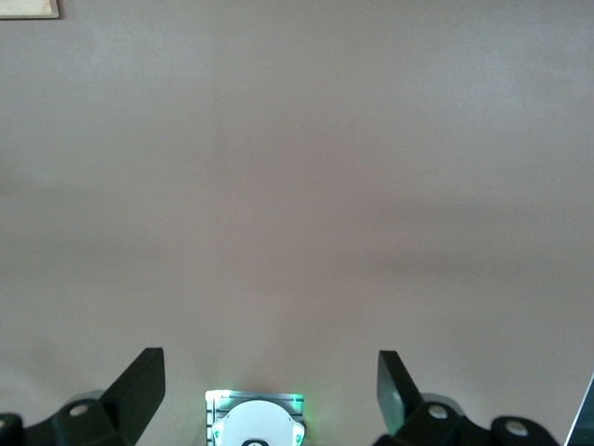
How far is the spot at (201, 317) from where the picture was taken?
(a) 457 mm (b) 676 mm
b
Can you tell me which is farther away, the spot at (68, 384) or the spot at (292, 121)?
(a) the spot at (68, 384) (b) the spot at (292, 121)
a
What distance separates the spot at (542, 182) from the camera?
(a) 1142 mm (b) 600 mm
b
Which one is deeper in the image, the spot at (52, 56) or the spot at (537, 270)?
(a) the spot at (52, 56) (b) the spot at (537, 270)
b
